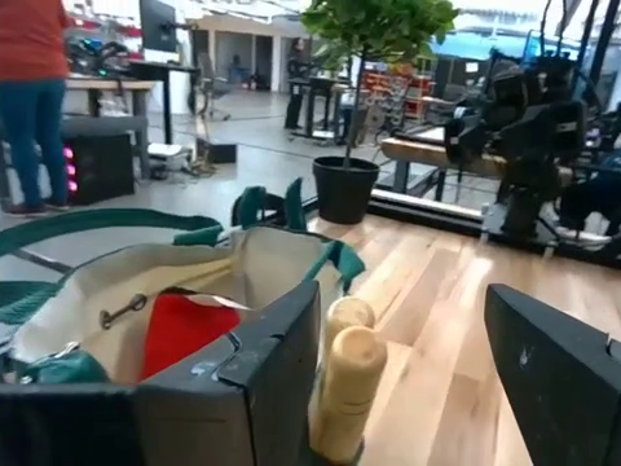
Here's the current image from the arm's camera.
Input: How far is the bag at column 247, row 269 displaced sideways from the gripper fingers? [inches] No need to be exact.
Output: 4 in to the left
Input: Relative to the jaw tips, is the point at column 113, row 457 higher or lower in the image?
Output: lower
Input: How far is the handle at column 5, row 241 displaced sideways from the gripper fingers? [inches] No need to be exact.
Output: 7 in to the left
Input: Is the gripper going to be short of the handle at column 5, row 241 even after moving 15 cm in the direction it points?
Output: no
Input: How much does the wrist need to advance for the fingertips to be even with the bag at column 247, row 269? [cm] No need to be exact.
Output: about 16 cm
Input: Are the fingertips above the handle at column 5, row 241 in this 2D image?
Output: no
